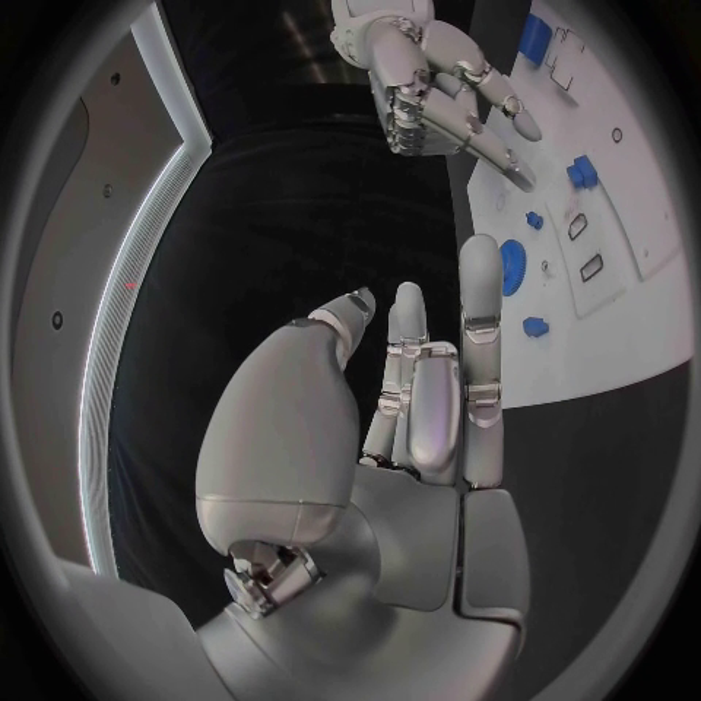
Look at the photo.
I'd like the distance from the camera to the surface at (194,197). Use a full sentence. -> From the lens, the surface at (194,197) is about 81.8 cm away.
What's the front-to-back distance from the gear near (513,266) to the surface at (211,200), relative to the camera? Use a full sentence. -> From the camera, the surface at (211,200) is more distant than the gear near (513,266) by 61.3 cm.
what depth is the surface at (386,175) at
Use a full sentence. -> The surface at (386,175) lies at roughly 81.0 cm from the camera.
